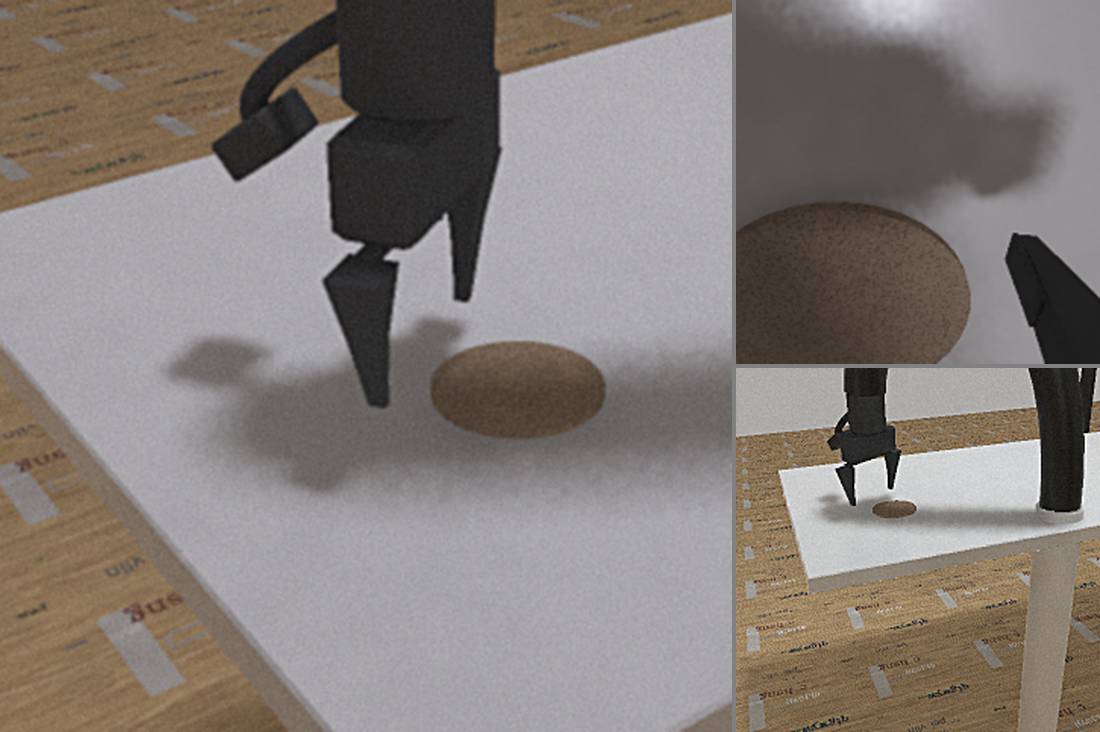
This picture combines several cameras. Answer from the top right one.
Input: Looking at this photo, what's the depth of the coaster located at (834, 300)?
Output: 15.1 cm
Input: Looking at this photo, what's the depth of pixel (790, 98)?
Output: 11.9 cm
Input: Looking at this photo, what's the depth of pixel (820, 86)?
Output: 11.8 cm
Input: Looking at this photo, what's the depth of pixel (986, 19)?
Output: 11.6 cm
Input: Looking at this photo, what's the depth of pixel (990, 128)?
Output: 13.2 cm
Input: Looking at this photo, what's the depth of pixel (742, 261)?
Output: 13.8 cm
